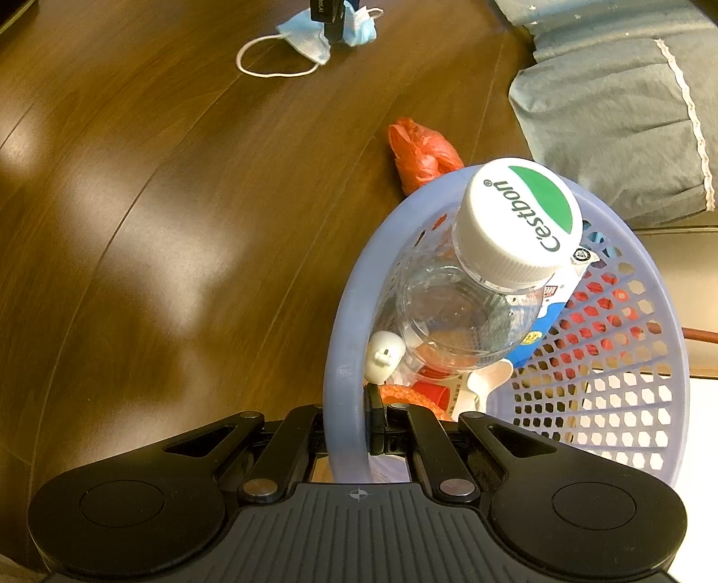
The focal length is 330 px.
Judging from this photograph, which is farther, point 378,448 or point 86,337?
point 86,337

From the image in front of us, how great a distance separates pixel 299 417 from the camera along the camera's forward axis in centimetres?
8.8

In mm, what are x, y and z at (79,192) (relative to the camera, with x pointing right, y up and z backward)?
(-176, 77, -161)

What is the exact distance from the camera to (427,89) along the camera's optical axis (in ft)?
0.990

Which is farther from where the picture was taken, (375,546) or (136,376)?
(136,376)

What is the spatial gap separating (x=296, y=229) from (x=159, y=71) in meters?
0.173

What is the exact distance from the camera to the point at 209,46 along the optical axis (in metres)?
0.194

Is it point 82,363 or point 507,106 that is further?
point 507,106

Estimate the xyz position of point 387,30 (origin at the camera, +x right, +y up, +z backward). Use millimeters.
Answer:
(44, 304, -276)

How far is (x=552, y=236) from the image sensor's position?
7.4 cm

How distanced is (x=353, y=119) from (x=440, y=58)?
173 millimetres

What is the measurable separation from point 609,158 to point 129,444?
790mm

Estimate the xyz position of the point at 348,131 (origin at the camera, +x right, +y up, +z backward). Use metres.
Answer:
(0.001, 0.150, -0.263)

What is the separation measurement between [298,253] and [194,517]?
21.6 centimetres

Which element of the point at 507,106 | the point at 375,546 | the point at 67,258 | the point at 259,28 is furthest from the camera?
the point at 507,106

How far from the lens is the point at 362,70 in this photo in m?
0.266

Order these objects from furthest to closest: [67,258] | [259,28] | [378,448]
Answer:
[259,28] → [67,258] → [378,448]

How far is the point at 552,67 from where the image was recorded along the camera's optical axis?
37.8 cm

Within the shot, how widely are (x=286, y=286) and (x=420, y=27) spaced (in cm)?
35.3

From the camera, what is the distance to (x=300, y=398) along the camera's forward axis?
0.250m

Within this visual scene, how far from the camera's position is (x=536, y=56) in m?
0.388

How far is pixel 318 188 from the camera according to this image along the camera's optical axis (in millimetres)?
252

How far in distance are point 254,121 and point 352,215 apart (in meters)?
0.109
